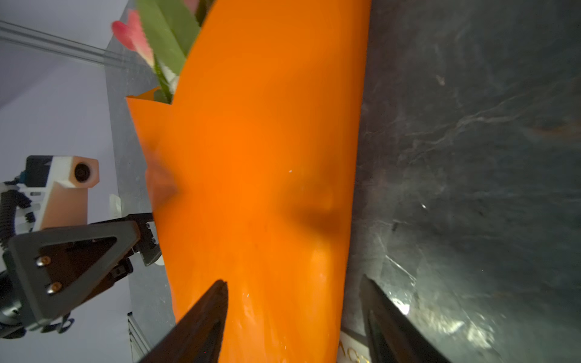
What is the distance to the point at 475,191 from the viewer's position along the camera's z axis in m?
0.10

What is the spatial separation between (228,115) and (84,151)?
66.3cm

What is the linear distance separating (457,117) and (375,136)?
38 millimetres

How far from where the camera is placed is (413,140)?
109 mm

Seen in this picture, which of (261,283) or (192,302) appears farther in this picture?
(192,302)

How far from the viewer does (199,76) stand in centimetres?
13.2

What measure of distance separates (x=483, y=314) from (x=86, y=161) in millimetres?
353

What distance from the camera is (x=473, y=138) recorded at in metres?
0.09

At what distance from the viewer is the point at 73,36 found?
51.7cm

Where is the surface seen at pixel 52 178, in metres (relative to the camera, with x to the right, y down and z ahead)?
(-0.235, 0.004, 0.199)

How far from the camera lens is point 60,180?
0.662 ft

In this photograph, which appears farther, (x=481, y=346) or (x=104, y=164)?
(x=104, y=164)

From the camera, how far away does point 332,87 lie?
0.09 meters

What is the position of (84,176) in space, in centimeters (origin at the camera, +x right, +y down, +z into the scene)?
(-23.1, 0.2, 22.5)

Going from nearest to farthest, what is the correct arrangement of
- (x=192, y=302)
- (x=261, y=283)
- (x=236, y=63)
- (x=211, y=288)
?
(x=211, y=288)
(x=236, y=63)
(x=261, y=283)
(x=192, y=302)

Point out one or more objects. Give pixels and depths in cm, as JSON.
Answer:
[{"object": "paper", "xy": [267, 188], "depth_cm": 12.7}]

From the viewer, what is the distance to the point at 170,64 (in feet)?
0.45

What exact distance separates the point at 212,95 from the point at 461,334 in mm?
187
